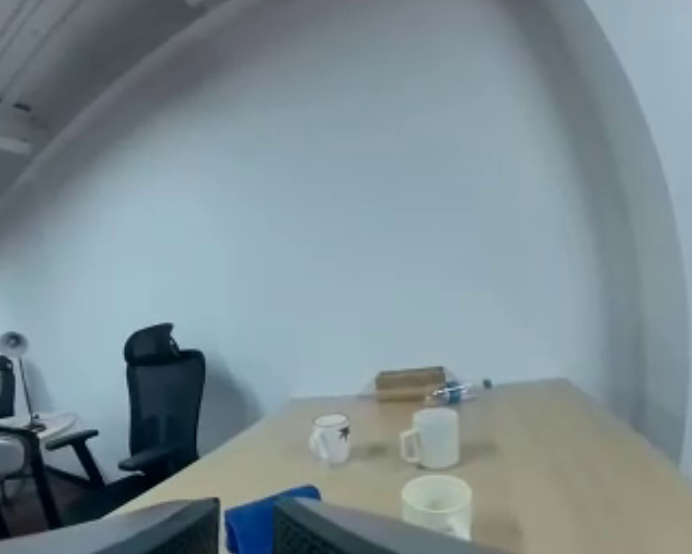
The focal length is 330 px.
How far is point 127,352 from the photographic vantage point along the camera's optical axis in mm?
1182

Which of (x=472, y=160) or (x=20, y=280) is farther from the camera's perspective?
(x=20, y=280)

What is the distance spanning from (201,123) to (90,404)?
71.92 inches

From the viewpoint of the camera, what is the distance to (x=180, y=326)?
4.641 ft

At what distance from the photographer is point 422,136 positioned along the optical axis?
1.186 metres

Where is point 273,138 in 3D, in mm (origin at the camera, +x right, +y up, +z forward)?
(-273, 579, 1326)

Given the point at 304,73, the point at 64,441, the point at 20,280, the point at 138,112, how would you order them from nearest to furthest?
1. the point at 64,441
2. the point at 304,73
3. the point at 138,112
4. the point at 20,280

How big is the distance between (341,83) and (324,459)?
1.301 metres

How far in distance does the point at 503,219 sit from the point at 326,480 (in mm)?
966

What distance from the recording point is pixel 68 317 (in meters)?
1.657

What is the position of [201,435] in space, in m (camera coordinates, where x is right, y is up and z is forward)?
(-0.674, -0.762, 1.357)

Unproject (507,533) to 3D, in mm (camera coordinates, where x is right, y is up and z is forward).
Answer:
(237, -321, 358)

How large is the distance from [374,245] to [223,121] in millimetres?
882

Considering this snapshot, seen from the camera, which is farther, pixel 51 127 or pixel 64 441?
pixel 51 127

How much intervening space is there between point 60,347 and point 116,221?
108.3 centimetres

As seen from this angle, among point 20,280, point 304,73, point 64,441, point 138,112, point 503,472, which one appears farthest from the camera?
point 20,280

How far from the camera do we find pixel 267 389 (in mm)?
1292

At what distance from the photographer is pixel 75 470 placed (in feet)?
5.474

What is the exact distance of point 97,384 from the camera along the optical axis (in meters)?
1.559

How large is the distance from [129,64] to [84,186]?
0.792 m

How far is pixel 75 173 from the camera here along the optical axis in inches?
65.94

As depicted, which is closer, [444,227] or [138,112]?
[444,227]

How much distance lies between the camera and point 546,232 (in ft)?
3.510
